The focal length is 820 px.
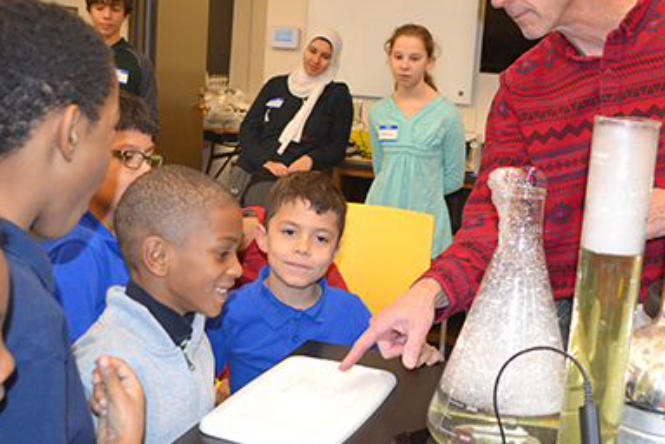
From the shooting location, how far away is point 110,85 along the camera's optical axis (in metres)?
0.95

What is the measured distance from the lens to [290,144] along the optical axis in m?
4.05

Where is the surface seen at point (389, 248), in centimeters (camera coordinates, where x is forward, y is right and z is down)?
(226, 16, 7)

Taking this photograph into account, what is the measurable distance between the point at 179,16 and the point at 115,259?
4741 mm

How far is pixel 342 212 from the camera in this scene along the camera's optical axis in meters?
1.92

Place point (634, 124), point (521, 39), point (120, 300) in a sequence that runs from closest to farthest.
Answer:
1. point (634, 124)
2. point (120, 300)
3. point (521, 39)

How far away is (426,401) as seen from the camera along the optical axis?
1002mm

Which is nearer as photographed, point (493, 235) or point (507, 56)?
point (493, 235)

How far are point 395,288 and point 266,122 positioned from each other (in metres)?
2.09

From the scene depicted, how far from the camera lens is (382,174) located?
3.70 meters

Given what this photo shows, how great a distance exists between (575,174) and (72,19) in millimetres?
836

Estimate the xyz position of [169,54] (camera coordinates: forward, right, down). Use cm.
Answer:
(607, -118, -122)

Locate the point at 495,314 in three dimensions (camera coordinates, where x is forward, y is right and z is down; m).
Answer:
(0.85, 0.17, 0.10)

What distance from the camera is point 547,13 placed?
51.6 inches

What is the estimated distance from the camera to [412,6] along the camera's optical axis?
454 centimetres

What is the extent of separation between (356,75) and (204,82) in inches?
85.8

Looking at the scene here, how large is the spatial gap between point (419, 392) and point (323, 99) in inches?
126

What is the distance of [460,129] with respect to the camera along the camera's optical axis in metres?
3.73

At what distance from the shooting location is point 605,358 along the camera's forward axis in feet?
2.16

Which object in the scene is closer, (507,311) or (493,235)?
(507,311)

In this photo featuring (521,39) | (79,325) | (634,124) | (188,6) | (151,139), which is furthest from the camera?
(188,6)

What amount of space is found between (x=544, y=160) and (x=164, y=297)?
680mm

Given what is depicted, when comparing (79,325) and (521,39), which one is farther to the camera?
(521,39)
